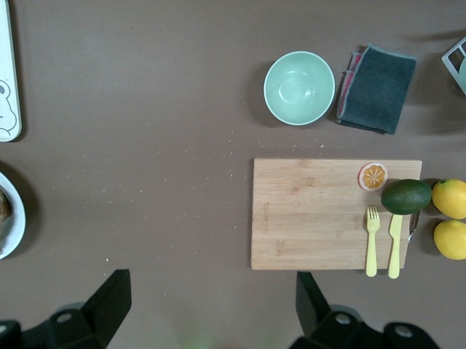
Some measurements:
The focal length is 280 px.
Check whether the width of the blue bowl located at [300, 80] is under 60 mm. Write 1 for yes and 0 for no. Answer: 0
